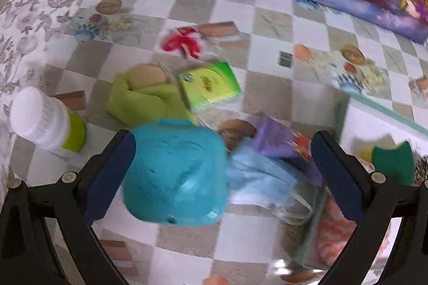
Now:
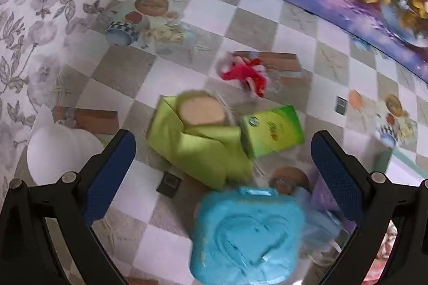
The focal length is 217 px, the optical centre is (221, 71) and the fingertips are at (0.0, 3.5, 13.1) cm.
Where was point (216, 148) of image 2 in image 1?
[156, 102]
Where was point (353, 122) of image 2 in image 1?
[302, 73]
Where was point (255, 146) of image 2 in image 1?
[191, 98]
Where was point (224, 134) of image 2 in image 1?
[162, 90]
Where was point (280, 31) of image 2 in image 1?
[218, 5]
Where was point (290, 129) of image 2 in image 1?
[225, 82]
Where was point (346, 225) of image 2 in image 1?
[312, 178]
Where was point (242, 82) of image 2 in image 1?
[180, 49]
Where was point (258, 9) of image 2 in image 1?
out of view
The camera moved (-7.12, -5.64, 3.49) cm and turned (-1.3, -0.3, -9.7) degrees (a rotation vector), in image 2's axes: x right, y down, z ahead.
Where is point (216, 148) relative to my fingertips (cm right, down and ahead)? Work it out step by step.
Same point in image 1: (156, 102)
Lens distortion: too large to triangulate
Depth ≈ 19.6 cm
Right of the camera ≈ -0.5 cm
Down from the camera ≈ 7.3 cm
From the fingertips = (right, down, depth) - fingertips = (-0.5, 7.3, 19.6) - (0.0, 3.5, 13.1) = (-0.5, 3.8, 6.5) cm
Between the fingers? no
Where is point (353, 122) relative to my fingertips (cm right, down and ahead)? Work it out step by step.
Same point in image 1: (302, 73)
Lens distortion: too large to triangulate
Depth ≈ 26.0 cm
Right of the camera ≈ 18.7 cm
Down from the camera ≈ 7.3 cm
From the fingertips = (right, down, depth) - fingertips = (18.7, 7.3, 26.0) - (0.0, 3.5, 13.1) = (18.7, 3.8, 12.9) cm
Between the fingers? no
